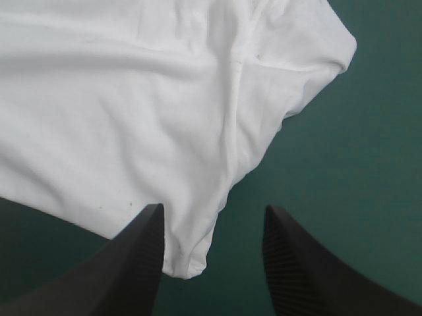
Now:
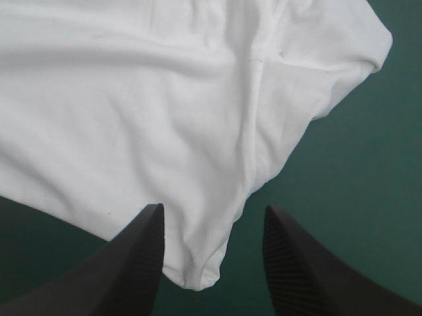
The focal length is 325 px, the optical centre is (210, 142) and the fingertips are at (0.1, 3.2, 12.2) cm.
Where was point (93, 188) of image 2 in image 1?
[85, 184]
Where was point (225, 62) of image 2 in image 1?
[208, 64]
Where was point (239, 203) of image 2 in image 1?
[222, 193]
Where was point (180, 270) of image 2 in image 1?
[169, 260]
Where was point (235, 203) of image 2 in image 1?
[219, 193]
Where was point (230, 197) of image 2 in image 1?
[214, 188]
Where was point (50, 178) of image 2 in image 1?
[43, 176]
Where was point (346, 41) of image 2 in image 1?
[315, 45]
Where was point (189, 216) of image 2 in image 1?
[176, 207]
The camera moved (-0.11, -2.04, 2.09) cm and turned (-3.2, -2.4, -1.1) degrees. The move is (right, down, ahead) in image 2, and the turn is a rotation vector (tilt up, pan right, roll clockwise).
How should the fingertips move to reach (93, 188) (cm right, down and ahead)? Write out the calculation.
Same point in image 1: (85, 184)
Lens distortion: small
Corrected for the turn = (85, 184) rotated by (3.2, 2.4, 1.1) degrees = (100, 163)
Shift in y = 163 - 188 = -25 px
Pixels from centre = 163 - 142 = 21 px
Depth = (focal length * move down - pixels from centre * move ahead) / shift = (325 * (-2.04) - 21 * 2.09) / (-25) = (-663 - 43.89) / (-25) = -706.89 / (-25) = 28.3 cm
Right of the camera = (x - centre x) * depth / focal length = (93 - 210) * 28.3 / 325 = -10.2 cm
Down from the camera = (y - centre y) * depth / focal length = (188 - 142) * 28.3 / 325 = 4.0 cm
From the fingertips = (right, down, depth) - fingertips = (-10.2, 4.0, 28.3) - (0.1, 3.2, 12.2) = (-10.3, 0.8, 16.1) cm
If I closed now, would that point be between the fingertips? no
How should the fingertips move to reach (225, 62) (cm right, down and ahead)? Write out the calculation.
Same point in image 1: (208, 64)
Lens distortion: small
Corrected for the turn = (208, 64) rotated by (3.2, 2.4, 1.1) degrees = (223, 45)
Shift in y = 45 - 62 = -17 px
Pixels from centre = 45 - 142 = -97 px
Depth = (focal length * move down - pixels from centre * move ahead) / shift = (325 * (-2.04) - (-97) * 2.09) / (-17) = (-663 - (-202.73)) / (-17) = -460.27 / (-17) = 27.1 cm
Right of the camera = (x - centre x) * depth / focal length = (225 - 210) * 27.1 / 325 = 1.3 cm
Down from the camera = (y - centre y) * depth / focal length = (62 - 142) * 27.1 / 325 = -6.7 cm
From the fingertips = (right, down, depth) - fingertips = (1.3, -6.7, 27.1) - (0.1, 3.2, 12.2) = (1.2, -9.9, 14.9) cm
If I closed now, would that point be between the fingertips? no
